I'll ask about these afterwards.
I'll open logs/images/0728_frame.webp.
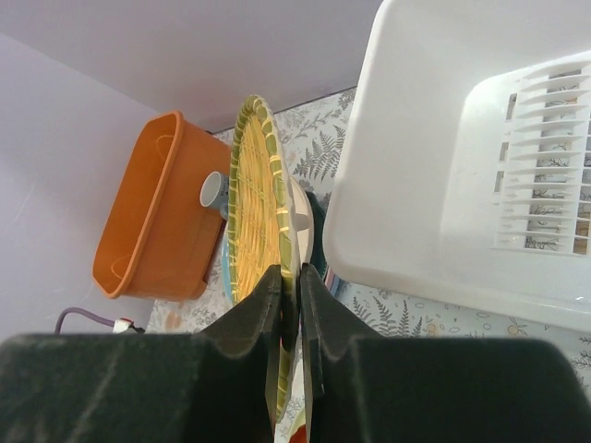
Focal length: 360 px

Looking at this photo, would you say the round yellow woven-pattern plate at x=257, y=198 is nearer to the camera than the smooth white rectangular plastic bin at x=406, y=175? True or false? True.
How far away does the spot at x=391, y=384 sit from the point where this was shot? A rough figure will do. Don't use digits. Three centimetres.
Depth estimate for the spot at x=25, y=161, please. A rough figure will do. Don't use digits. Seventy-seven centimetres.
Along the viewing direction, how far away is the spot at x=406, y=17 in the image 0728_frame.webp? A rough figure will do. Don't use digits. Thirty-three centimetres.
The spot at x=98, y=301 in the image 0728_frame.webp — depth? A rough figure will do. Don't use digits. Eighty-seven centimetres.
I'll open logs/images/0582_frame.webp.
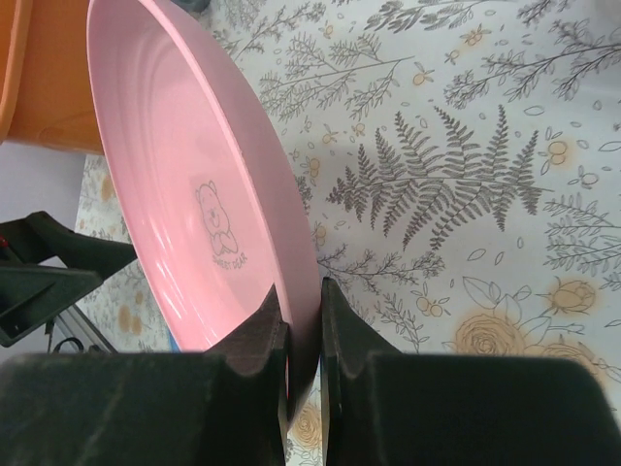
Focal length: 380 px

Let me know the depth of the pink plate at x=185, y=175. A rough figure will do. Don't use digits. Twenty-one centimetres.
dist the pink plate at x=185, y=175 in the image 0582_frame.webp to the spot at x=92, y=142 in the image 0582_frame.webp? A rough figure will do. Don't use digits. Thirty-six centimetres.
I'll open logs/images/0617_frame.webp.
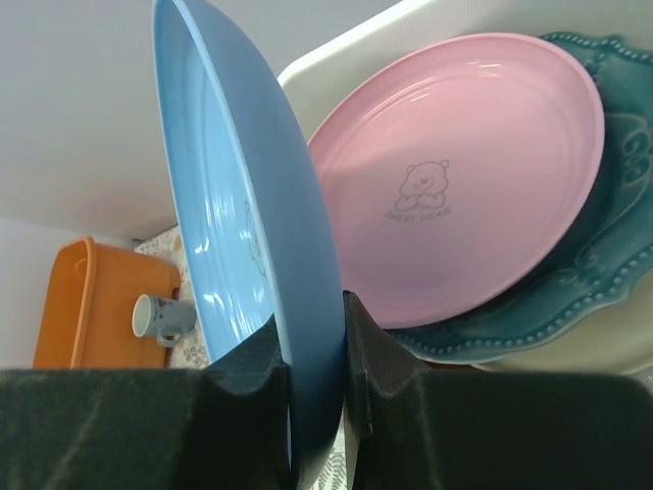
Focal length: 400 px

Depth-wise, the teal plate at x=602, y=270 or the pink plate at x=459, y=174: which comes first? The teal plate.
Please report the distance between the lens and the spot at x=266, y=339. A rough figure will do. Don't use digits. Ten centimetres.
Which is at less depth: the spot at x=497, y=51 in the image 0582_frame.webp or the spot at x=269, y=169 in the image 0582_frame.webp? The spot at x=269, y=169 in the image 0582_frame.webp.
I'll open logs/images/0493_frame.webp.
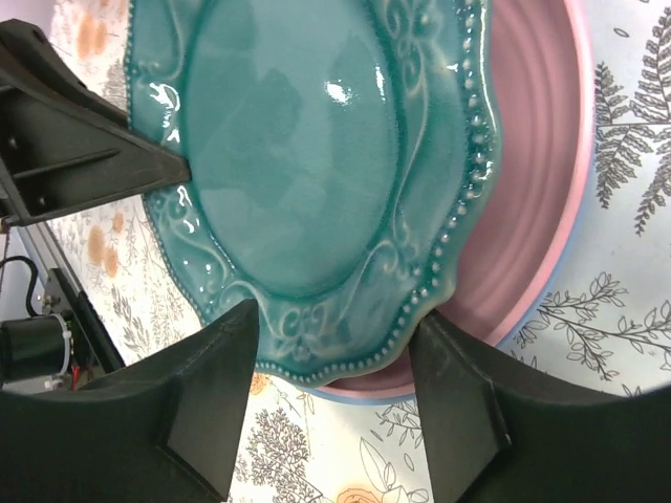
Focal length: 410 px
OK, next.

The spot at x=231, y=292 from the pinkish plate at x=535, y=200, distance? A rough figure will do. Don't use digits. Fifteen centimetres.
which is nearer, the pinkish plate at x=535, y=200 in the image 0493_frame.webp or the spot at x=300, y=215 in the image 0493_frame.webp The pinkish plate at x=535, y=200 in the image 0493_frame.webp.
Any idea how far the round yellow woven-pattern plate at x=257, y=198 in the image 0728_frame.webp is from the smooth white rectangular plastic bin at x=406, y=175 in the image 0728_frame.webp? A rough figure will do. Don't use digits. Nineteen centimetres.
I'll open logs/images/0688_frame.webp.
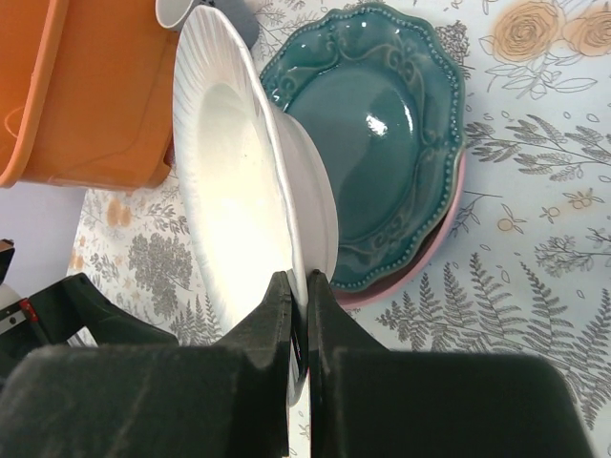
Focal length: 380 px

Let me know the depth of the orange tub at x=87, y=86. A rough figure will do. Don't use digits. Thirty-six centimetres.
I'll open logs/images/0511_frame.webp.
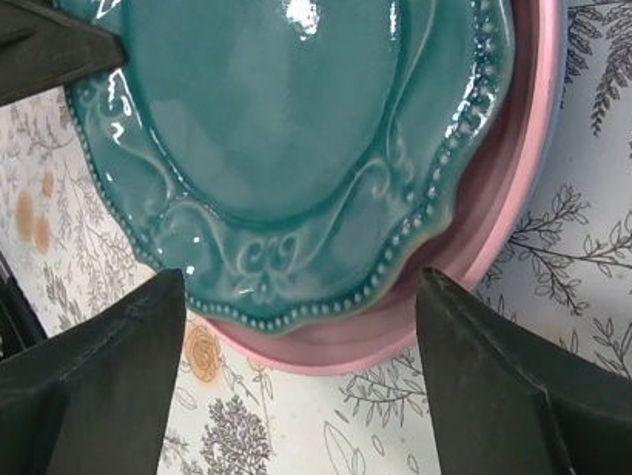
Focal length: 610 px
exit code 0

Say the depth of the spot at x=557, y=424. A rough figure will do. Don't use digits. Seven centimetres.
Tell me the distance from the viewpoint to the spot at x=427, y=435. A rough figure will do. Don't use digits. Twenty-one centimetres.
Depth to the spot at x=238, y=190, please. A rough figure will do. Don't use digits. Twenty-one centimetres.
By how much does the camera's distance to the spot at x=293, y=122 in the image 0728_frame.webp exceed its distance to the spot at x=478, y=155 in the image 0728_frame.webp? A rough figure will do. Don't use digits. Thirty-two centimetres.
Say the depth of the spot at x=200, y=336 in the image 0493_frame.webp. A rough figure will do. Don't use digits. Eleven centimetres.
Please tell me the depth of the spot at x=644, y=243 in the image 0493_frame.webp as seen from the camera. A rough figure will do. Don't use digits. Thirteen centimetres.
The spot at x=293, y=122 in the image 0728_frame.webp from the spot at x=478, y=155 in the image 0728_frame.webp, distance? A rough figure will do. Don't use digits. Forty centimetres.
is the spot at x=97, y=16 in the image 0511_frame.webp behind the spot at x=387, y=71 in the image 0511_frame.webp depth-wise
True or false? True.
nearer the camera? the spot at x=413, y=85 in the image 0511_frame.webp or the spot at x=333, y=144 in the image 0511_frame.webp The spot at x=413, y=85 in the image 0511_frame.webp.
